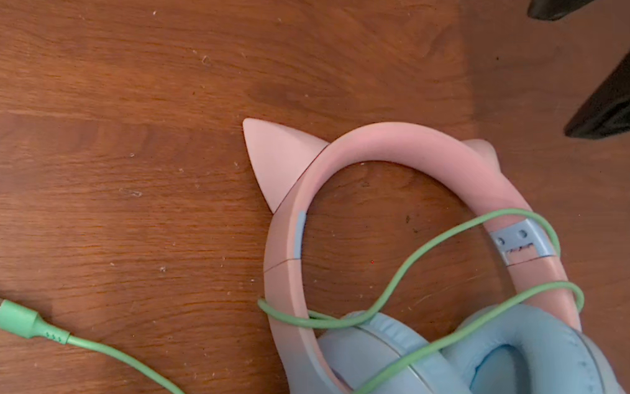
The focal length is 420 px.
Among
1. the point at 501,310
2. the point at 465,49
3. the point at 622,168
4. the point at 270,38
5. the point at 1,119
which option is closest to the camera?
the point at 1,119

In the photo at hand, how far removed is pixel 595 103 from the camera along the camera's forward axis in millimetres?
190

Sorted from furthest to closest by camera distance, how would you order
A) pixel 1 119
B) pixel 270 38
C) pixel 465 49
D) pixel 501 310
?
pixel 465 49, pixel 270 38, pixel 501 310, pixel 1 119

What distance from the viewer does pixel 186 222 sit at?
0.686 feet

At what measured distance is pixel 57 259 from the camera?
0.174 meters

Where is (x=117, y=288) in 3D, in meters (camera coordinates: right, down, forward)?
(-0.095, 0.042, 0.186)

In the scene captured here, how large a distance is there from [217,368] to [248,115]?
130 mm

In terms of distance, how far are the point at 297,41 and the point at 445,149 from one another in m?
0.106

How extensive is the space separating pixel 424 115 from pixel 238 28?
0.135 m

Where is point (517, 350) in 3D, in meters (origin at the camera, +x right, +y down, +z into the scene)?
(0.091, 0.068, 0.229)

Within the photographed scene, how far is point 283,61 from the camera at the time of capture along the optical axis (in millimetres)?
256

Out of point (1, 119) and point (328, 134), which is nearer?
point (1, 119)

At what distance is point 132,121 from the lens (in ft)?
0.668

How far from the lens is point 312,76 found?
26.5cm

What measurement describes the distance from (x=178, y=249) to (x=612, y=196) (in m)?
0.335

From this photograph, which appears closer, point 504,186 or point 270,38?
point 270,38

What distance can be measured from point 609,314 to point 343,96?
0.792ft

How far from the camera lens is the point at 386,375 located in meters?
0.171

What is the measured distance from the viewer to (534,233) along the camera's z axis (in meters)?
0.274

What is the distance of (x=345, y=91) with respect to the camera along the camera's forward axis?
27.5 cm

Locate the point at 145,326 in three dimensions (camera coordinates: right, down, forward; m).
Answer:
(-0.082, 0.059, 0.190)

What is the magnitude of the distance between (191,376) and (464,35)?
0.287 metres

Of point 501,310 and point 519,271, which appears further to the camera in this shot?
point 519,271
